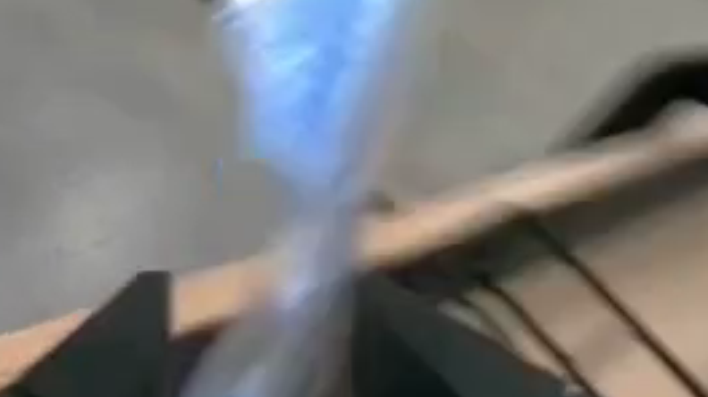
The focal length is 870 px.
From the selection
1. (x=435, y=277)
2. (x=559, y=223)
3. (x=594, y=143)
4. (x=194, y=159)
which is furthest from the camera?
(x=194, y=159)

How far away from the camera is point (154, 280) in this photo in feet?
0.336

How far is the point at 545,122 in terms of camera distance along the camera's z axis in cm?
221.4

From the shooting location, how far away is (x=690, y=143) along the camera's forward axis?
501 millimetres

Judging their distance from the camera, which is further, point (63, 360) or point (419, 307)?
point (419, 307)

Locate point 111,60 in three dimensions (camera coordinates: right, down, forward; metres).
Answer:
(-0.477, -0.273, 1.658)

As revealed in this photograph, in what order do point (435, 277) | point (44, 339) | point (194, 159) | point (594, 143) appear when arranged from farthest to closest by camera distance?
point (194, 159)
point (594, 143)
point (435, 277)
point (44, 339)

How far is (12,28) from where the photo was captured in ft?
5.211

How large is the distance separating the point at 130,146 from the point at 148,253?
0.786 ft

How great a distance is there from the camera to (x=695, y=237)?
0.463m

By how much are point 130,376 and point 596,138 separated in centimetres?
47.2

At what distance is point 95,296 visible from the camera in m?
1.287

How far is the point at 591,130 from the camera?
0.525 metres

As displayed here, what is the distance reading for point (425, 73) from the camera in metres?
2.126

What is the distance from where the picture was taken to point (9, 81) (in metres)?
1.495

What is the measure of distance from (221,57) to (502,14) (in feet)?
3.254

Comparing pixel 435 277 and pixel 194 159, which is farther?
pixel 194 159

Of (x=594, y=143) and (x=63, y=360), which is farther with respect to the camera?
(x=594, y=143)

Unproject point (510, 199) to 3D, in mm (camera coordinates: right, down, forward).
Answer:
(65, 0, 393)

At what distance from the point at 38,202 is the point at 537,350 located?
1.152 metres

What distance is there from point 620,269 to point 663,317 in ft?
0.087

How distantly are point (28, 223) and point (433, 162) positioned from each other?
2.951 ft

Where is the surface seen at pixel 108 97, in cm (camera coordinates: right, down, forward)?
(-46.1, -18.9, 158.5)
